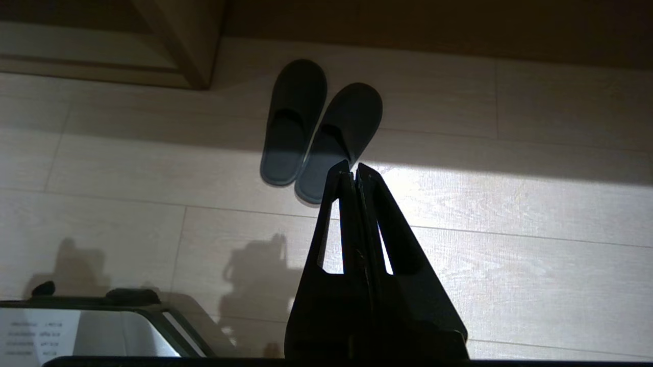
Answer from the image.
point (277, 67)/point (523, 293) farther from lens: Point (277, 67)
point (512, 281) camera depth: 60.7 cm
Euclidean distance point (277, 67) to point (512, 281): 63.4 cm
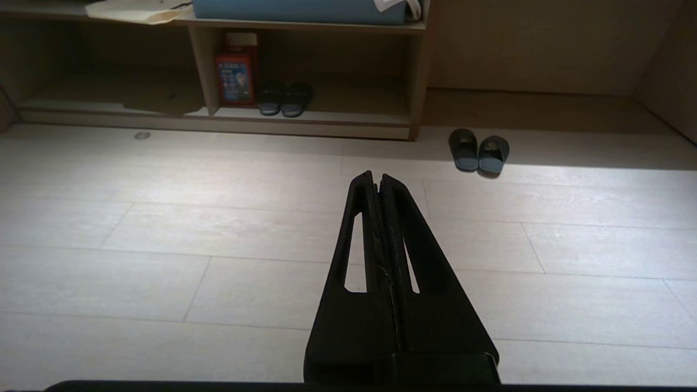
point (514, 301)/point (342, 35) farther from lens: Point (342, 35)
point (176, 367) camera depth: 72.4 cm
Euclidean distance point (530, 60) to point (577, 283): 121.1 cm
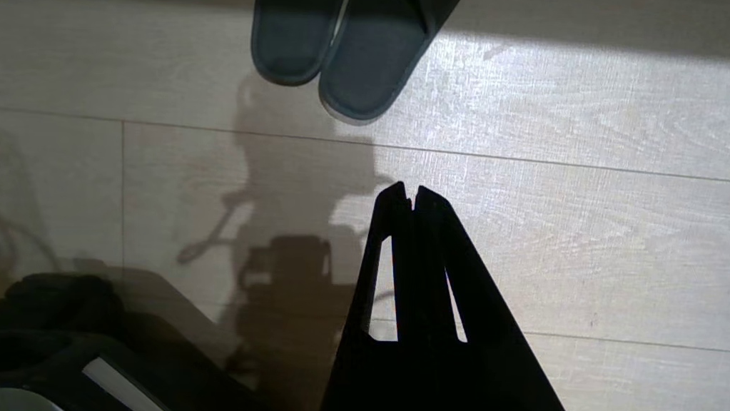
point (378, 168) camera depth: 49.5 cm
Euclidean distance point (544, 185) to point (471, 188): 7.8 cm
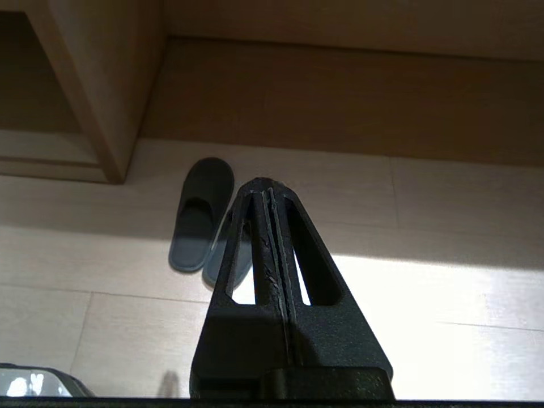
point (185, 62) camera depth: 100.1 cm
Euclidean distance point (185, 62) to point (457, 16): 72.9 cm
